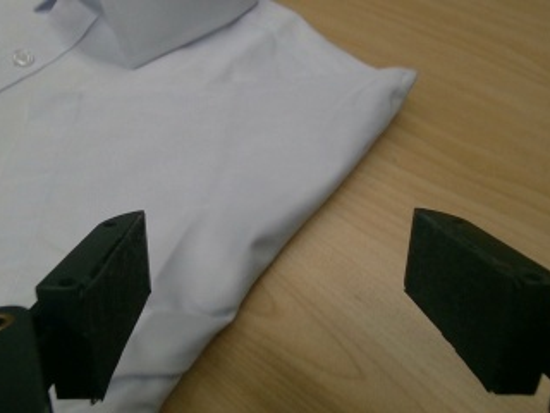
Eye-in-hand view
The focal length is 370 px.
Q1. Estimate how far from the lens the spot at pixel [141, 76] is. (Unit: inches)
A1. 8.6 inches.

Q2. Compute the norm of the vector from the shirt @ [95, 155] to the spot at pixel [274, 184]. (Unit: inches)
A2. 3.7 inches.

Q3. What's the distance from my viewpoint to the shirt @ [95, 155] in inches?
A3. 7.3 inches.

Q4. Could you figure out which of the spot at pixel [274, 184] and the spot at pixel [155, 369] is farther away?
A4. The spot at pixel [274, 184].

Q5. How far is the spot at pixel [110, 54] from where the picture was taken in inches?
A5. 8.8 inches.

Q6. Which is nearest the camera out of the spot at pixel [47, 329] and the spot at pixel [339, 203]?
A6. The spot at pixel [47, 329].

